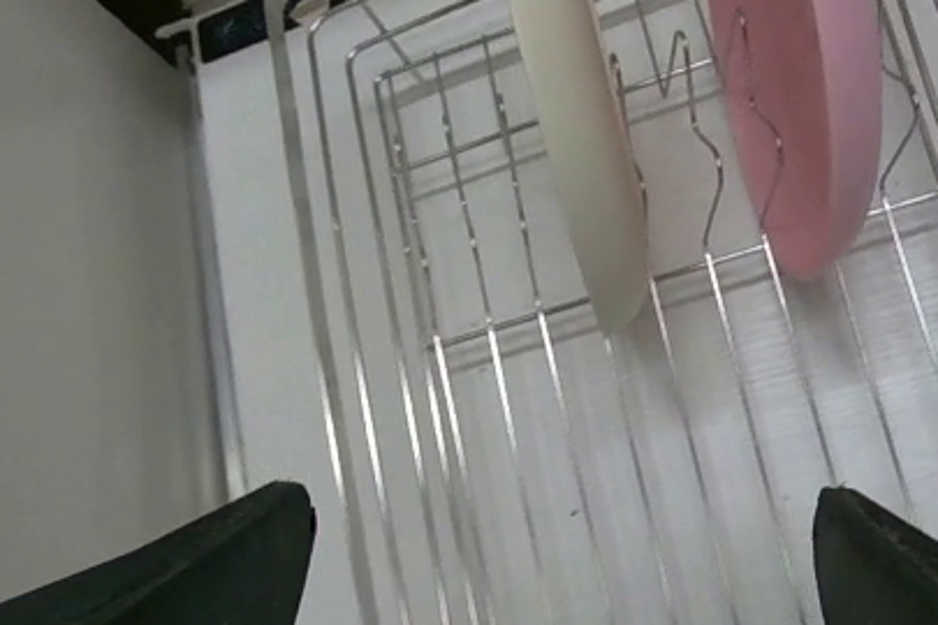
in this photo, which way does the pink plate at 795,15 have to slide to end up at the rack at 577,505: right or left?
left

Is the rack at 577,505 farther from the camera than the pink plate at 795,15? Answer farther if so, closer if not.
farther

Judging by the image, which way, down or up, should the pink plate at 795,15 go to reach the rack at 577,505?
down

